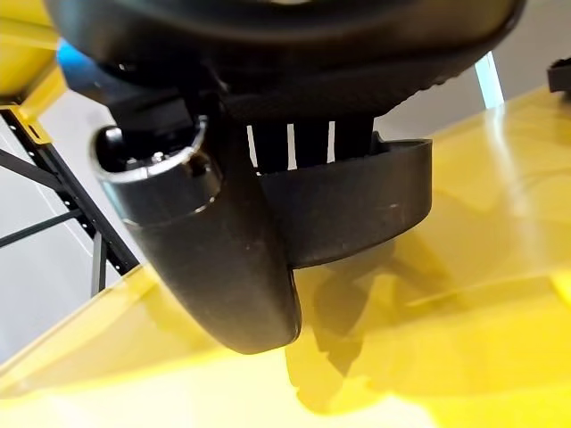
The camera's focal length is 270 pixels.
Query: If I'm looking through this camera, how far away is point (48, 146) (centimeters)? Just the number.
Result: 65.0
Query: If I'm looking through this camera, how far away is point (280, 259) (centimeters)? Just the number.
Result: 8.4
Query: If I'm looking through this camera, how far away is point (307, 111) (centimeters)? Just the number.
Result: 6.9
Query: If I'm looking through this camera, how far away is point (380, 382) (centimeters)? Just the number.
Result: 9.9
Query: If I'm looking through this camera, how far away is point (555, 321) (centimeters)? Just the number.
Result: 8.8
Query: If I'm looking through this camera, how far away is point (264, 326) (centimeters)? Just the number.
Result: 8.6
